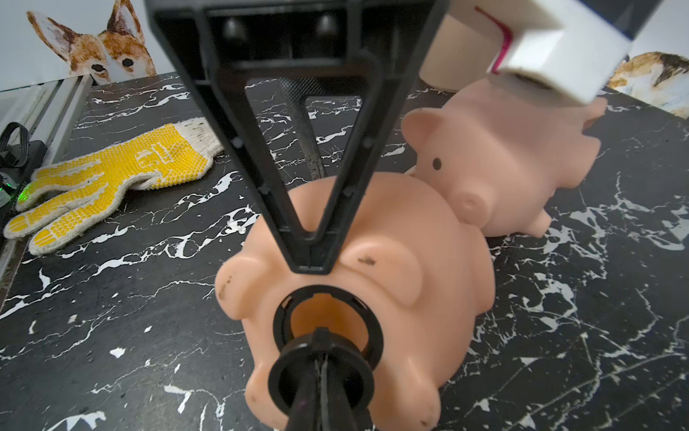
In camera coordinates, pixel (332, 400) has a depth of 7 cm.
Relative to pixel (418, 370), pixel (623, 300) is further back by 11 cm.
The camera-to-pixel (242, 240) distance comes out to 22 cm.
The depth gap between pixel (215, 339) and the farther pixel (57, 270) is 3 cm.
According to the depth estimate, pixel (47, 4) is 38 cm from the camera.
